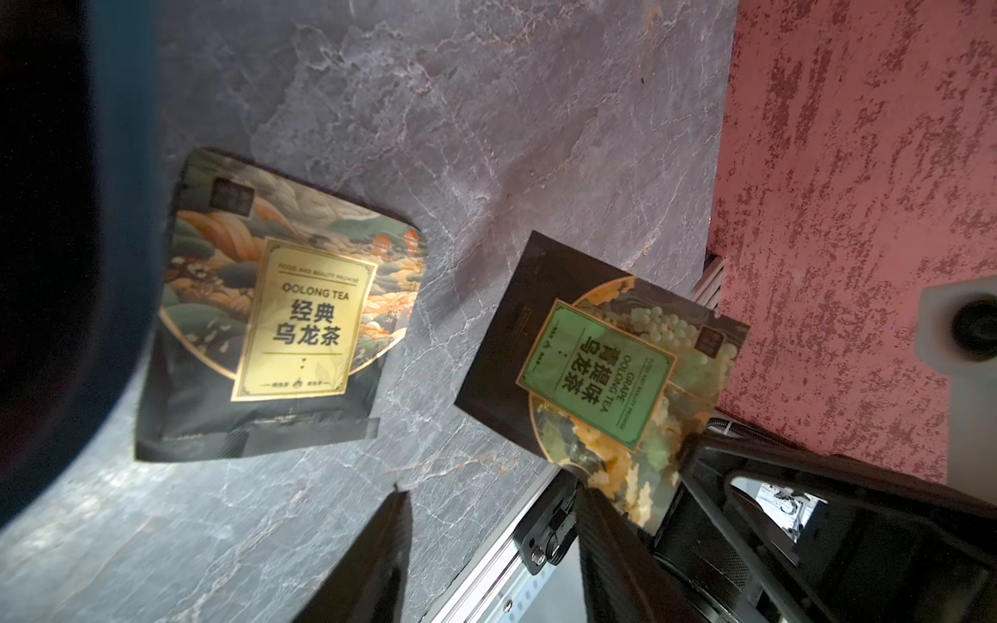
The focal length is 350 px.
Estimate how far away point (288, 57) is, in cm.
10.2
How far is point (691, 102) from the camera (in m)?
0.28
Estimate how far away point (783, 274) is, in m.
0.42
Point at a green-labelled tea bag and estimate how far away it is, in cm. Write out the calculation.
Position in the image: (598, 366)
Opposite edges: (487, 332), (701, 430)
Span in the image = √((701 - 487)² + (430 - 332)²) = 235 px
Physical span ≈ 8.6 cm
Distance = focal length × physical span / span in the image = 350 × 8.6 / 235 = 12.8 cm
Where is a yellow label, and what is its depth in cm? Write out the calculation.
Position in the image: (281, 323)
Opposite edges: (286, 398), (322, 250)
Span in the image = √((322 - 286)² + (398 - 250)²) = 152 px
Physical span ≈ 5.1 cm
Distance = focal length × physical span / span in the image = 350 × 5.1 / 152 = 11.7 cm
